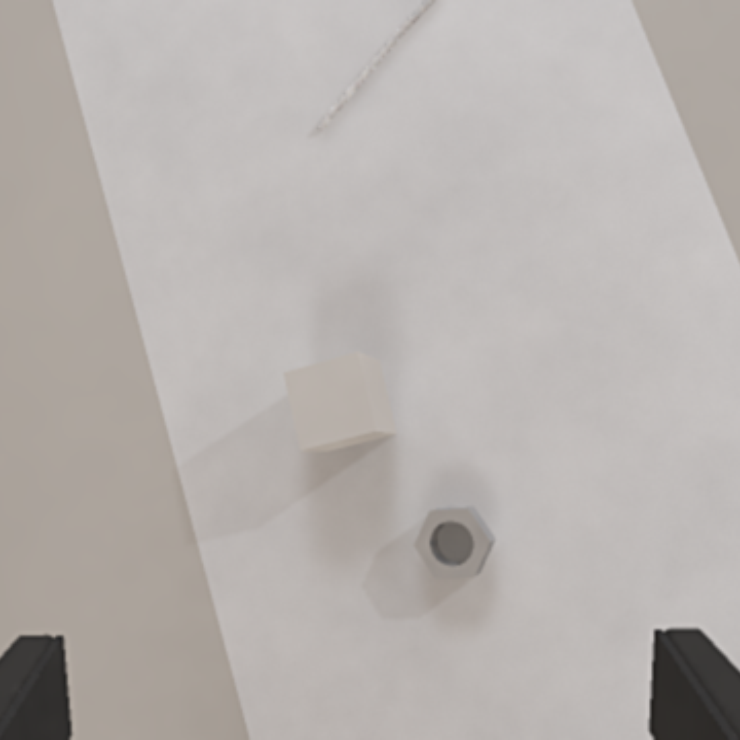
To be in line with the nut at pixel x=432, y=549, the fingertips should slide 3.1 centimetres to the right.
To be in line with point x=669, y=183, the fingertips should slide 12.0 centimetres to the right.
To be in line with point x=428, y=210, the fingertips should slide 3.1 centimetres to the right.
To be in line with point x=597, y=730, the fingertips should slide 9.0 centimetres to the right.
